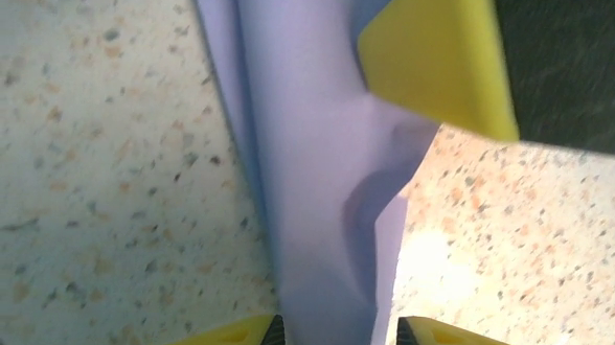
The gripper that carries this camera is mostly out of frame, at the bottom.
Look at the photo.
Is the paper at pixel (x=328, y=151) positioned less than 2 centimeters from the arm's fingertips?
Nope

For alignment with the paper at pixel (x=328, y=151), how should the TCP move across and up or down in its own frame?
0.3 centimeters to the left, 3.4 centimeters up

